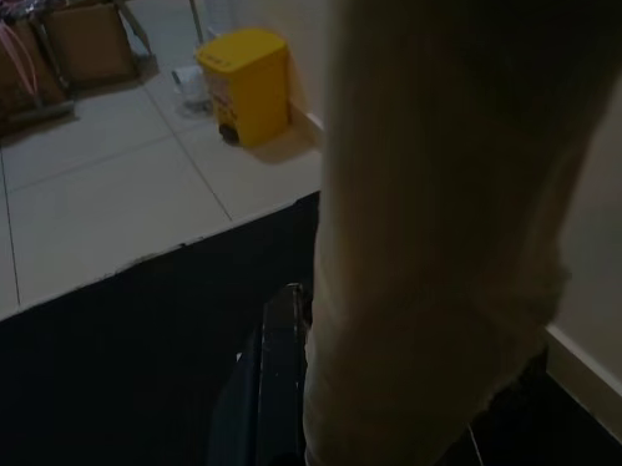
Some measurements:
Let me know how far beyond point x=413, y=462 point x=575, y=350 sits along the viewing direction. Use millimetres. Leave out the unit.
808
Note to self: check how much farther point x=570, y=369 is from the camera than point x=365, y=264. Use millimetres. Leave out the unit.
834
Tell me which of point x=435, y=84 and point x=251, y=406 is more distant from the lens.
point x=251, y=406
